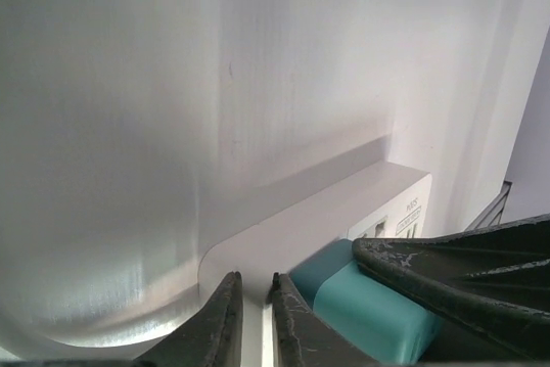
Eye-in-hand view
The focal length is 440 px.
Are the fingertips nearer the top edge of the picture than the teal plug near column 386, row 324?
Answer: yes
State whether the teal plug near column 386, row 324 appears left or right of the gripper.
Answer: right
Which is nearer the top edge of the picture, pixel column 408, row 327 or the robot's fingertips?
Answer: the robot's fingertips
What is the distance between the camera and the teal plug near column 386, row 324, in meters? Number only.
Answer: 0.131
